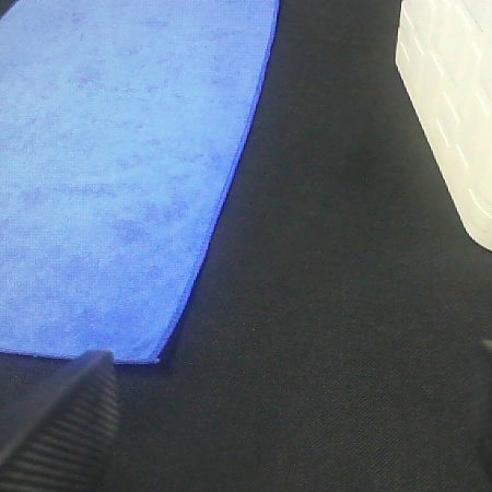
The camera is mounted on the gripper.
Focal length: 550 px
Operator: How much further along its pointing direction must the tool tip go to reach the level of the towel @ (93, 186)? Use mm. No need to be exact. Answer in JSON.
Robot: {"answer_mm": 326}
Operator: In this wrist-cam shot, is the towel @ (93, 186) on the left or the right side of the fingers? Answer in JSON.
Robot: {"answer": "left"}
